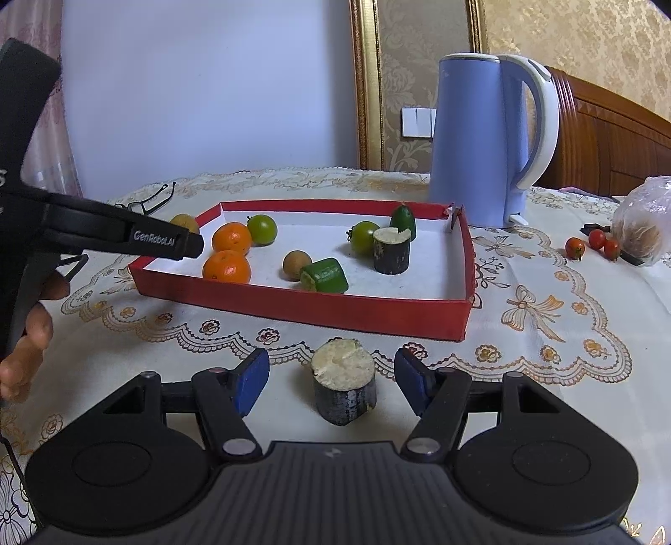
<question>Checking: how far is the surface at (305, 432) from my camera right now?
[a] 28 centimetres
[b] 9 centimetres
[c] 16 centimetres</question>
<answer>c</answer>
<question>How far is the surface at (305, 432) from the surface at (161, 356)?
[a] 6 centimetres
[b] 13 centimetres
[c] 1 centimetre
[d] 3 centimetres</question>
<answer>b</answer>
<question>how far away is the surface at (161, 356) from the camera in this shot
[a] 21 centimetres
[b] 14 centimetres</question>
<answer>a</answer>
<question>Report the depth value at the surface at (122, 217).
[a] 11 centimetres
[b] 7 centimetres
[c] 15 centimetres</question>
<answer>a</answer>
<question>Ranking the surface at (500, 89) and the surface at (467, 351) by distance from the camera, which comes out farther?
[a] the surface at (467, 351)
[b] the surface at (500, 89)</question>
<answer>b</answer>
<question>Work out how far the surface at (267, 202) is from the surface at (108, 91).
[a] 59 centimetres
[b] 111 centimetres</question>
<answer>b</answer>
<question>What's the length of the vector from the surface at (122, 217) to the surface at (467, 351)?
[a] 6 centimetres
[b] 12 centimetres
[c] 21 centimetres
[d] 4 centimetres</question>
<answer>c</answer>
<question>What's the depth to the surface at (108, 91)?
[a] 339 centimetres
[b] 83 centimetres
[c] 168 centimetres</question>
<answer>b</answer>
